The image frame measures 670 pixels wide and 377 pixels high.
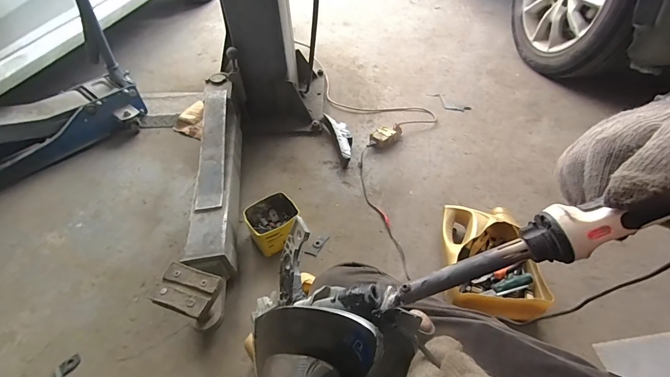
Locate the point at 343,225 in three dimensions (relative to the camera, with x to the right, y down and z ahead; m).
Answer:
(0.024, 0.108, 0.975)

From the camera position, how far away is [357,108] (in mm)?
1457

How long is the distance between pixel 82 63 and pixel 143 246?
2.848 feet

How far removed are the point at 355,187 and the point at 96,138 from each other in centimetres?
104.8

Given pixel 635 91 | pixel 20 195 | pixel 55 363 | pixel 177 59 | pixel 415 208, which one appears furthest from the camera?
pixel 177 59

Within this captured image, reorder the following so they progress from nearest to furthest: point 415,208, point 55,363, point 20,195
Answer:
point 55,363
point 415,208
point 20,195

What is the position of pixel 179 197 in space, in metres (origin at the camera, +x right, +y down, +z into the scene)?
(-0.510, 0.028, 1.095)

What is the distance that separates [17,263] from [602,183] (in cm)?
128.5

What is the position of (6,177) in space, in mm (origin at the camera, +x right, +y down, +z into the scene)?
(-1125, -38, 1141)

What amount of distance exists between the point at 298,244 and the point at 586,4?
1.711m

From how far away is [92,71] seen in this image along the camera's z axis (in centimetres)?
134.4

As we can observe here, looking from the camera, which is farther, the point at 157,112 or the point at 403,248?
the point at 157,112

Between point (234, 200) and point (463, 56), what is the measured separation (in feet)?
4.847

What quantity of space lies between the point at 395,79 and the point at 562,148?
778mm

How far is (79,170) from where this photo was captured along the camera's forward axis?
47.29 inches

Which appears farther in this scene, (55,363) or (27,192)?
(27,192)

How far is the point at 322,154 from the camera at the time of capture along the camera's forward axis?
1.216 meters

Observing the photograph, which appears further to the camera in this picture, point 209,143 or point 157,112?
point 157,112

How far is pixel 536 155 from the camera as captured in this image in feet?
3.828

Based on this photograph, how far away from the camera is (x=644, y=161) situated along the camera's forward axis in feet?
0.515

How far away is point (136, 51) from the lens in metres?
1.903

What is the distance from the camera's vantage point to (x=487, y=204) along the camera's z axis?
103.0cm

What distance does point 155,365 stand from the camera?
0.723 meters
